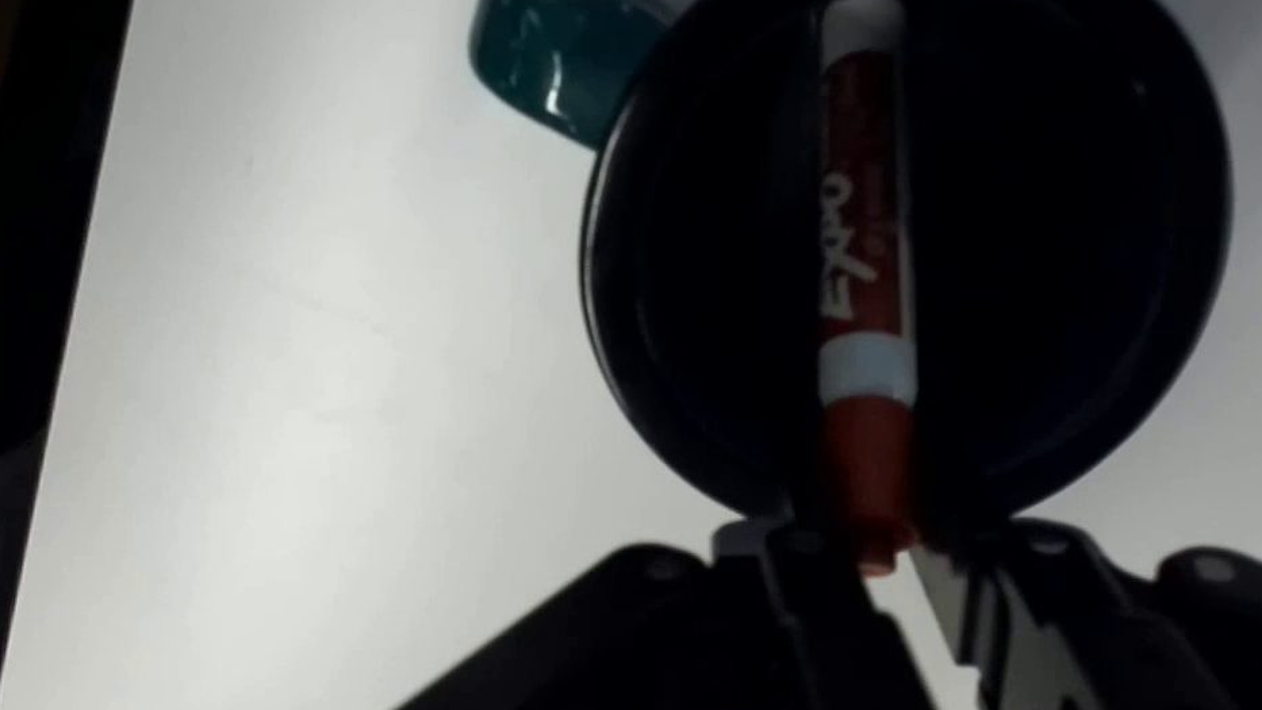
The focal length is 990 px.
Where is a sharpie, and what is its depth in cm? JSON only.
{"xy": [865, 198], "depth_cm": 17.8}
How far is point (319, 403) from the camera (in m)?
0.27
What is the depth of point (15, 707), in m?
0.31
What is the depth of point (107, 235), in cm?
25.0
